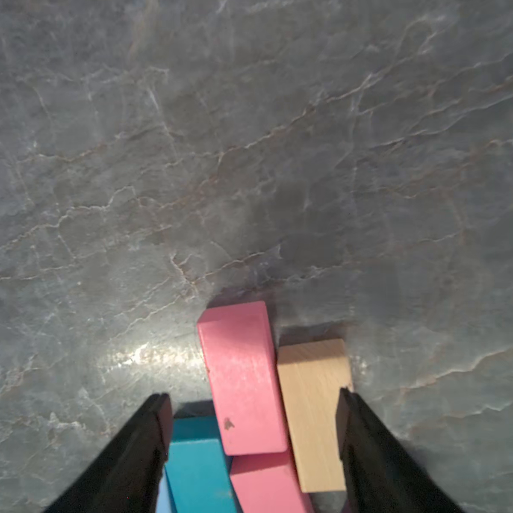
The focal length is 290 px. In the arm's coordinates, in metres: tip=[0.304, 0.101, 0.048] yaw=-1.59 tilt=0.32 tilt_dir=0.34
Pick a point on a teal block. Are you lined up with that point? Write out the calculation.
Teal block: pixel (197, 461)
Where the gripper would land: (258, 368)
Error right in the picture ≈ -0.029 m
Error up in the picture ≈ -0.048 m
Picture right, in the arm's axes = (cos(yaw), sin(yaw)) = (cos(-1.59), sin(-1.59)) = (-0.019, -1.000)
Picture up, in the arm's axes = (-sin(yaw), cos(yaw)) = (1.000, -0.019)
Move = error right * picture right + error up * picture up = -0.029 * (-0.019, -1.000) + (-0.048) * (1.000, -0.019) = (-0.047, 0.030) m
Goal = tip + move = (0.304, 0.101) + (-0.047, 0.030) = (0.257, 0.131) m
Distance to move = sqrt((-0.047)^2 + 0.030^2) = 0.056 m
Lined up (within 0.02 m)? 0.056 >= 0.02, so no
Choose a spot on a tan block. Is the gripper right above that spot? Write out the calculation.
Tan block: pixel (316, 409)
Where the gripper would land: (258, 368)
Error right in the picture ≈ 0.024 m
Error up in the picture ≈ -0.016 m
Picture right, in the arm's axes = (cos(yaw), sin(yaw)) = (cos(-1.59), sin(-1.59)) = (-0.019, -1.000)
Picture up, in the arm's axes = (-sin(yaw), cos(yaw)) = (1.000, -0.019)
Move = error right * picture right + error up * picture up = 0.024 * (-0.019, -1.000) + (-0.016) * (1.000, -0.019) = (-0.016, -0.024) m
Goal = tip + move = (0.304, 0.101) + (-0.016, -0.024) = (0.288, 0.077) m
Distance to move = sqrt((-0.016)^2 + (-0.024)^2) = 0.029 m
Lined up (within 0.02 m)? 0.029 >= 0.02, so no
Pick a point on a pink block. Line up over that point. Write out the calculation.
Pink block: pixel (240, 377)
Where the gripper would land: (258, 368)
Error right in the picture ≈ -0.008 m
Error up in the picture ≈ -0.004 m
Picture right, in the arm's axes = (cos(yaw), sin(yaw)) = (cos(-1.59), sin(-1.59)) = (-0.019, -1.000)
Picture up, in the arm's axes = (-sin(yaw), cos(yaw)) = (1.000, -0.019)
Move = error right * picture right + error up * picture up = -0.008 * (-0.019, -1.000) + (-0.004) * (1.000, -0.019) = (-0.004, 0.008) m
Goal = tip + move = (0.304, 0.101) + (-0.004, 0.008) = (0.300, 0.109) m
Distance to move = sqrt((-0.004)^2 + 0.008^2) = 0.009 m
Lined up before the move (within 0.02 m)? 0.009 < 0.02, so yes
